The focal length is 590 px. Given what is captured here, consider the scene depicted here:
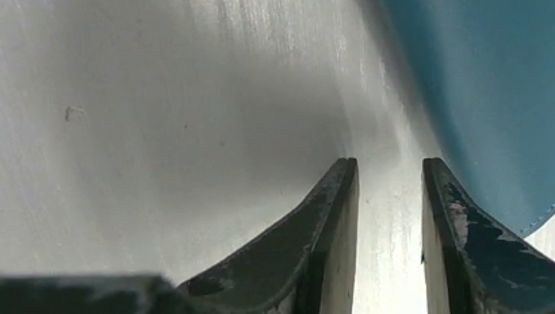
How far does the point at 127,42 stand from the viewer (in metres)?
0.121

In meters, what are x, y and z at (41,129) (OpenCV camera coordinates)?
(-0.044, -0.006, 0.122)

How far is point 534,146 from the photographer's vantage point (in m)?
0.146

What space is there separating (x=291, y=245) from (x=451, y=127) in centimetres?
6.4

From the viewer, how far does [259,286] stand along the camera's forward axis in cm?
7.7

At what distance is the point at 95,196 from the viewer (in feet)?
0.429

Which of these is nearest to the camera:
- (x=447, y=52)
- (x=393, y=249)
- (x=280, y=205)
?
(x=447, y=52)

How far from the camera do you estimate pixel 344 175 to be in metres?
0.129

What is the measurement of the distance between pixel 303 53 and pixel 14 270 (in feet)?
0.240

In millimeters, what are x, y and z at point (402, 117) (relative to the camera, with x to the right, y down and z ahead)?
(33, -10, 152)

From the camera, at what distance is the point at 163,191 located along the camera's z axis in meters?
0.136

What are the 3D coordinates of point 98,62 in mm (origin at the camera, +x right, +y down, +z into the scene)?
(-34, -18, 120)

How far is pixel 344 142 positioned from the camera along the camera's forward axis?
0.149 metres

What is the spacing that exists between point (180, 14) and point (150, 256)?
55 mm

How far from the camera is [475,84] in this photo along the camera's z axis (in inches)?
5.20

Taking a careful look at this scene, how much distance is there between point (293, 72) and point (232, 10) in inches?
0.80

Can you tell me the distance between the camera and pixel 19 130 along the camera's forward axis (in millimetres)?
120

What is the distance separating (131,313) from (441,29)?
0.347 ft

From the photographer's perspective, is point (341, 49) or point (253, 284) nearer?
point (253, 284)

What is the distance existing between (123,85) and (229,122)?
2.4 cm

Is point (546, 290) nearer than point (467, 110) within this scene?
Yes

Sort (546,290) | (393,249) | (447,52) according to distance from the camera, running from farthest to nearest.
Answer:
(393,249) → (447,52) → (546,290)
